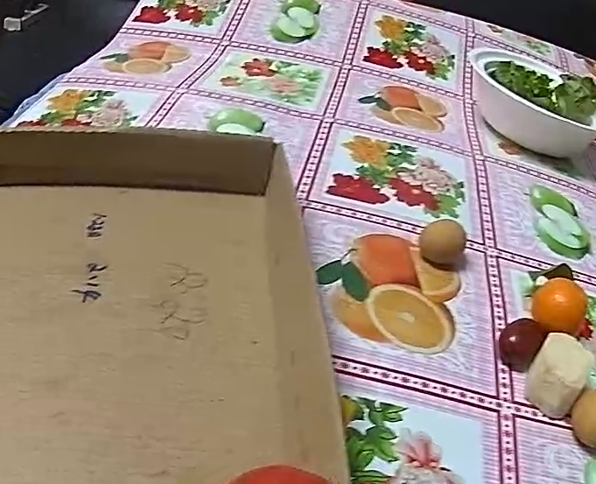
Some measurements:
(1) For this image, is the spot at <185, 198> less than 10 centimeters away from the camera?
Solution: no
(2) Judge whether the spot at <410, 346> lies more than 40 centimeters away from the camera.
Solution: no
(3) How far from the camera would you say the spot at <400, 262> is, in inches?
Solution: 12 inches
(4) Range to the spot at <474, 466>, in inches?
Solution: 8 inches
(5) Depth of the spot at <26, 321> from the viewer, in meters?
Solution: 0.22 meters
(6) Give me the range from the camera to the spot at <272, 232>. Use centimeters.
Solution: 29 centimeters
